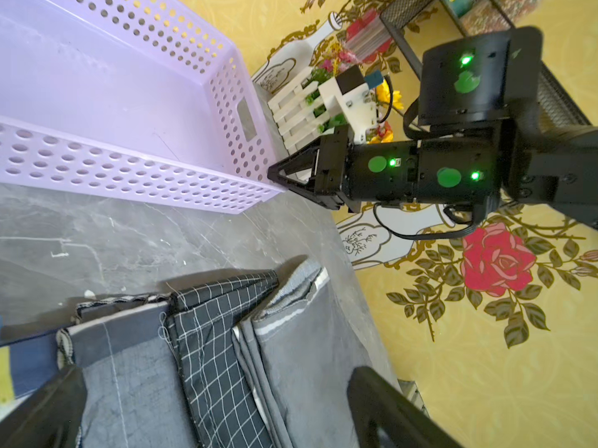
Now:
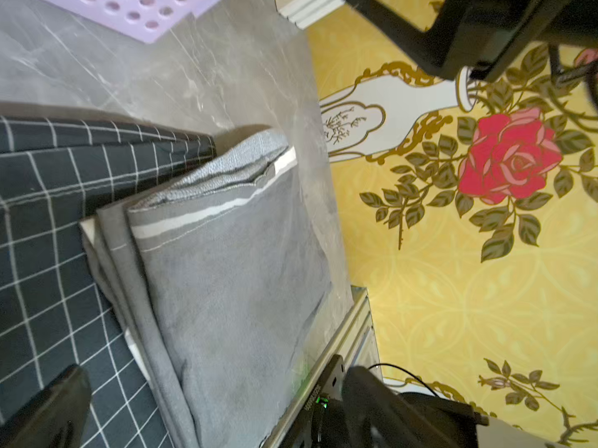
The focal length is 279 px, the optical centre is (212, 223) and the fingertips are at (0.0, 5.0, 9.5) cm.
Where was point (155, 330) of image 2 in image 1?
[269, 388]
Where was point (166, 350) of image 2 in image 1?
[276, 401]
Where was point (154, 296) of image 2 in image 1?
[267, 367]
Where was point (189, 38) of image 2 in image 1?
[254, 216]
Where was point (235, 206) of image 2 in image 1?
[297, 314]
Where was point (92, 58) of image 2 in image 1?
[217, 243]
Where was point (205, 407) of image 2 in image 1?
[301, 445]
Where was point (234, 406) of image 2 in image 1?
out of view
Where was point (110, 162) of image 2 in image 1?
[240, 297]
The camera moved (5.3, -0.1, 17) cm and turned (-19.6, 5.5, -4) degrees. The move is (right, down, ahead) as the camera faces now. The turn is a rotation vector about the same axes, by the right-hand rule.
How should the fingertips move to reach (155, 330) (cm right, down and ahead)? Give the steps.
Same point in image 1: (269, 388)
Lens distortion: small
With the camera's turn undone = (269, 388) rotated by (19.6, -5.5, 4) degrees = (229, 278)
Parallax in x = 229 - 155 = 74 px
Pixels from centre = 229 - 212 = 17 px
Depth = (focal length * move right - pixels from centre * move ahead) / parallax = (279 * 5.3 - 17 * 17) / 74 = (1478.7 - 289) / 74 = 1189.7 / 74 = 16.1 cm
Right of the camera ~ -3.2 cm
Down from the camera ~ 5.8 cm
From the fingertips = (right, down, depth) - fingertips = (-3.2, 5.8, 16.1) - (0.0, 5.0, 9.5) = (-3.2, 0.8, 6.6) cm
Between the fingers? no
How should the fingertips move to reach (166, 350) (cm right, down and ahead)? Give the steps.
Same point in image 1: (276, 401)
Lens distortion: small
With the camera's turn undone = (276, 401) rotated by (19.6, -5.5, 4) degrees = (234, 288)
Parallax in x = 234 - 166 = 68 px
Pixels from centre = 234 - 212 = 22 px
Depth = (focal length * move right - pixels from centre * move ahead) / parallax = (279 * 5.3 - 22 * 17) / 68 = (1478.7 - 374) / 68 = 1104.7 / 68 = 16.2 cm
Right of the camera ~ -2.7 cm
Down from the camera ~ 6.9 cm
From the fingertips = (right, down, depth) - fingertips = (-2.7, 6.9, 16.2) - (0.0, 5.0, 9.5) = (-2.7, 1.9, 6.7) cm
Between the fingers? no
